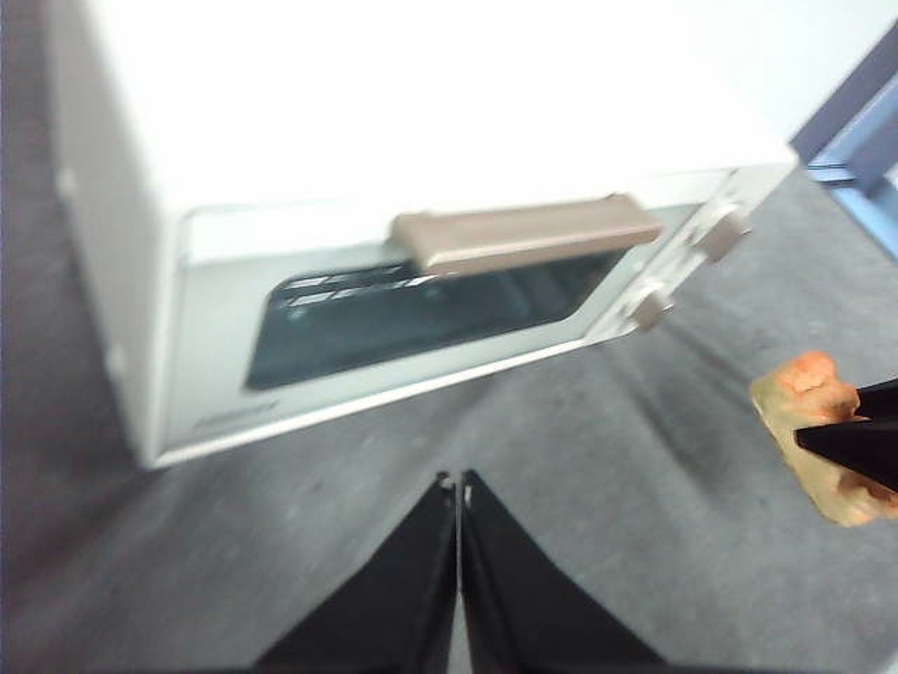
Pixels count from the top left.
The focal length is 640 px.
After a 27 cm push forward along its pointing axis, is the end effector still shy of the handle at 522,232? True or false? False.
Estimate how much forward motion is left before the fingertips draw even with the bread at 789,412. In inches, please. Approximately 9.1 in.
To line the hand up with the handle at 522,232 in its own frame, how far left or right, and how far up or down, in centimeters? Shift 2.5 cm to the right and 2.1 cm up.
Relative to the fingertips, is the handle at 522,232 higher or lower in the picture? The handle at 522,232 is higher in the picture.
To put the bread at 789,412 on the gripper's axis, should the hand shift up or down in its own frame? For pointing at the bread at 789,412, the required vertical shift in the tool frame is down.
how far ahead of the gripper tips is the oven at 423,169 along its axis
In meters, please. About 0.140 m.
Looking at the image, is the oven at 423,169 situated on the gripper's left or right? Should be left.
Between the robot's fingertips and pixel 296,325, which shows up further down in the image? In the image, the robot's fingertips appear further down.
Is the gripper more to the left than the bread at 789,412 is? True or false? True.
